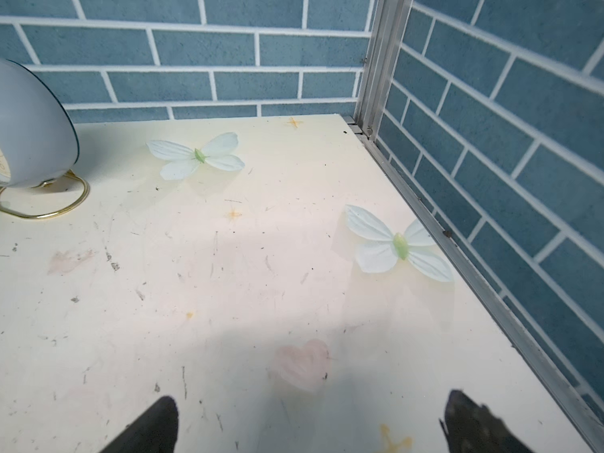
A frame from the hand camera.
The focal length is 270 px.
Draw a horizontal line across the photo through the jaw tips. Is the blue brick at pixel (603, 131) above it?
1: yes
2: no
1
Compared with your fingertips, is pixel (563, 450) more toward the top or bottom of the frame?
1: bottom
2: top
1
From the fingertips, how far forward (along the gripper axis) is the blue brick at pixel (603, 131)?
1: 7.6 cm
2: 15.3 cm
2
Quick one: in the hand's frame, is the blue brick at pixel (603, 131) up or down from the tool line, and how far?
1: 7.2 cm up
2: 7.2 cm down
1
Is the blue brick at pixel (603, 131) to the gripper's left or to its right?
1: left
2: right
2
